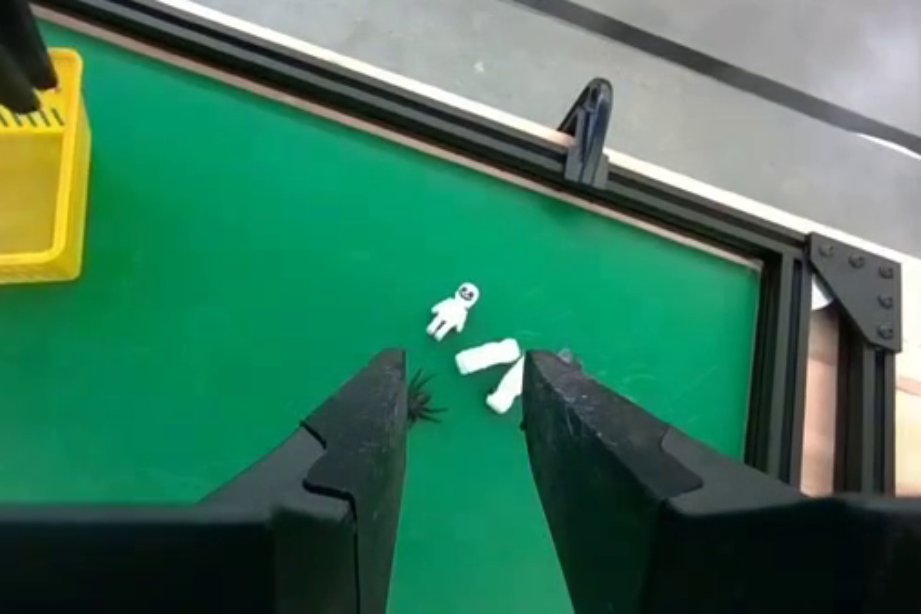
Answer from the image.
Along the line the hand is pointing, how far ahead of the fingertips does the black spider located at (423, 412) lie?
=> ~16.9 centimetres.
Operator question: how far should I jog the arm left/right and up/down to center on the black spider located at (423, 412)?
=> Left by 1.1 centimetres, down by 11.5 centimetres.
